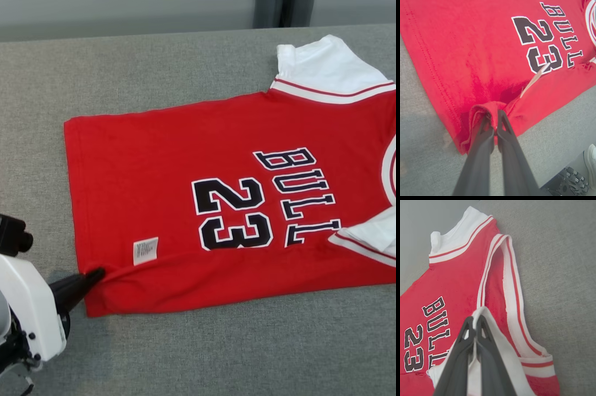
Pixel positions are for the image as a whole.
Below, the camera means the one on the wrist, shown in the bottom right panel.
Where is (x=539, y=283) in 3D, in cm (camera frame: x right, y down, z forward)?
(4.6, -1.7, 17.7)

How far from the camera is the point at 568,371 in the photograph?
5.56 inches

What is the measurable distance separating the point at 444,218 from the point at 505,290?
1.694 feet

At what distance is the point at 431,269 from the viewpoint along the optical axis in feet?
1.02

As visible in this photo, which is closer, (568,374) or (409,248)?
(568,374)

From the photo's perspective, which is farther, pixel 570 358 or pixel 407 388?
pixel 407 388

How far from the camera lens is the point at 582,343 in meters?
0.14

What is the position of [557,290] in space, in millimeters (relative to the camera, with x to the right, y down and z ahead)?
(61, -8, 164)

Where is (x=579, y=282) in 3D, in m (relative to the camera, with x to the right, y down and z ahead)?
(0.079, -0.015, 0.156)

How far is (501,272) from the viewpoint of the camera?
19.9 cm

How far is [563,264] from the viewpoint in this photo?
17.0cm

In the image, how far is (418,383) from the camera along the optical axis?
0.728 ft

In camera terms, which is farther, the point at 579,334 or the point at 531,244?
the point at 531,244

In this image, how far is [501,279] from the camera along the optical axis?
0.641 feet

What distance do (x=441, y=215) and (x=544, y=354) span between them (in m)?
0.59

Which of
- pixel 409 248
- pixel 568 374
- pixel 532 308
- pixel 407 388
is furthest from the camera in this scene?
pixel 409 248

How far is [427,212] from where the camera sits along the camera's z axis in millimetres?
503

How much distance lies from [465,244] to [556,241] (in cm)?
14.6

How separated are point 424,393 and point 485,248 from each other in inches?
9.66

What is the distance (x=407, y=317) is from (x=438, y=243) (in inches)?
7.55

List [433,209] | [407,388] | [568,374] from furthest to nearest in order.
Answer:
[433,209], [407,388], [568,374]

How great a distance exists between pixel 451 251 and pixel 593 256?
0.22 metres

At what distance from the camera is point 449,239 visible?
0.29 m
